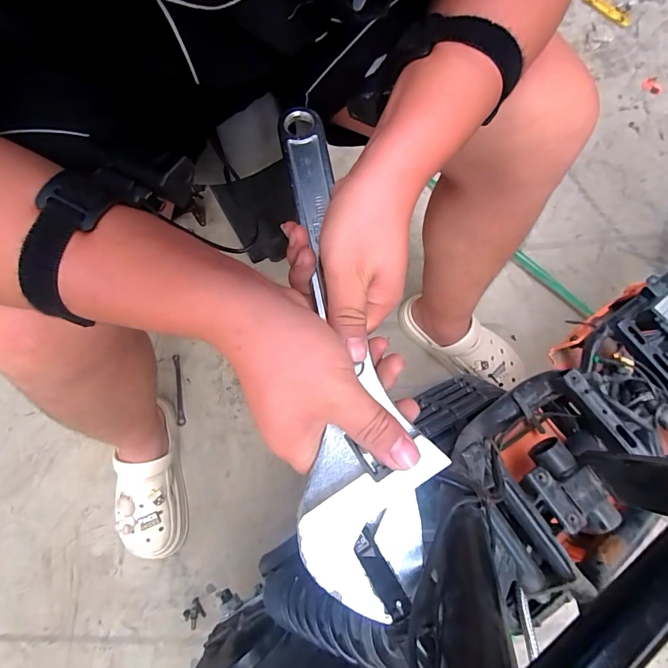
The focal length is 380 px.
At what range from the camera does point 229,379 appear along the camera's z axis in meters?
0.77

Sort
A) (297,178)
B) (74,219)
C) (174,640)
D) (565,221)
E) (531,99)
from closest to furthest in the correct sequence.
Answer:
(74,219)
(297,178)
(531,99)
(174,640)
(565,221)

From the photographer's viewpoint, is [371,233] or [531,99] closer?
[371,233]

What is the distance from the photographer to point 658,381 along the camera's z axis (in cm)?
52.8

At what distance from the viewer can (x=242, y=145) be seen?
1.482 ft

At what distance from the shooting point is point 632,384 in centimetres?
52.8

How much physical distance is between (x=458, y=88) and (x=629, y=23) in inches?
47.45

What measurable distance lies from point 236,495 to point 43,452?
378 millimetres

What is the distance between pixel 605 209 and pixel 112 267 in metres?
1.04

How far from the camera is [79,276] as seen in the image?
0.664ft

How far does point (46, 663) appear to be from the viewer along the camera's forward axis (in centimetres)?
63.6

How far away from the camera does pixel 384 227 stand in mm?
241

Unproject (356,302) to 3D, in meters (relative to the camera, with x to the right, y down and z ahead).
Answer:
(0.013, -0.022, 0.245)

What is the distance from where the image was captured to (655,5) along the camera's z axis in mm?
1025

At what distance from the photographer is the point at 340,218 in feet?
0.78

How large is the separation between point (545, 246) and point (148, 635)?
1069 mm

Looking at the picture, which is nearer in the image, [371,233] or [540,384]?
[371,233]

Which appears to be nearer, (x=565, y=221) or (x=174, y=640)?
(x=174, y=640)

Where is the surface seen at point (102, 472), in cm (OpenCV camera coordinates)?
(-43.6, 25.7, 71.4)

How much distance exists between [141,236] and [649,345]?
0.63 metres

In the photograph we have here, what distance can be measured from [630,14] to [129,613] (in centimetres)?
175.4

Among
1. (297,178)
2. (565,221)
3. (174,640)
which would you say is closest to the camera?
(297,178)

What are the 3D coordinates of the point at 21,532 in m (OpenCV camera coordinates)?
(-0.556, 0.348, 0.674)
